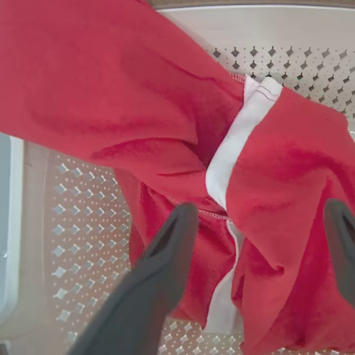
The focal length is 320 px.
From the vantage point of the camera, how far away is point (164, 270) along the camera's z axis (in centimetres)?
8.4

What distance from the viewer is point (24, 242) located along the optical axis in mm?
188

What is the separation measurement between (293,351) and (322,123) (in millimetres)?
148

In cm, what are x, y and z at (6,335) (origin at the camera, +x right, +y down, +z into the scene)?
(-7.6, 7.2, 17.5)

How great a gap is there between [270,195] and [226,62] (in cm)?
10.1

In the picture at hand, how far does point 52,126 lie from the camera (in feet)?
0.53

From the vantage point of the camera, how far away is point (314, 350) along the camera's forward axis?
0.19 m

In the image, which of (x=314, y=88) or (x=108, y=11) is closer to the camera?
(x=108, y=11)

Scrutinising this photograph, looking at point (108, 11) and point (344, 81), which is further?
point (344, 81)

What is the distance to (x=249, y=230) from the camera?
6.83 inches

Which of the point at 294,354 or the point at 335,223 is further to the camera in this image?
the point at 294,354

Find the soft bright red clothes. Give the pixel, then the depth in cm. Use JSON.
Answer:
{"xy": [82, 76], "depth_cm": 15.9}

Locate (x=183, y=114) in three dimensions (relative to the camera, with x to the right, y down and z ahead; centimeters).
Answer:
(0.4, -3.8, 19.5)

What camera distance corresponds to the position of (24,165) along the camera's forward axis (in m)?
0.19

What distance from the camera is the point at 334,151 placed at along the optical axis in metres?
0.18

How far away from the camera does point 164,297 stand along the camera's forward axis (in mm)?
84

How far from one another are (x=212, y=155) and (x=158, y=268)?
132 millimetres

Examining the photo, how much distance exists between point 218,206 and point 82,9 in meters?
0.12
